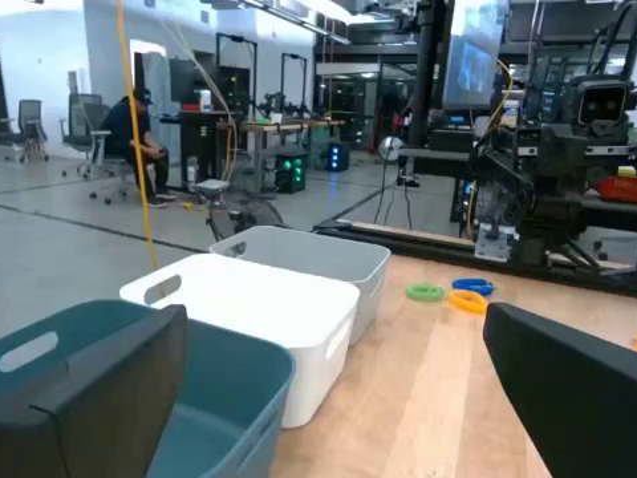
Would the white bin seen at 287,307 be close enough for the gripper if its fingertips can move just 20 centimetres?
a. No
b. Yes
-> a
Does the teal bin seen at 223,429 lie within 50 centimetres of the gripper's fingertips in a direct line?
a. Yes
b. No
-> a
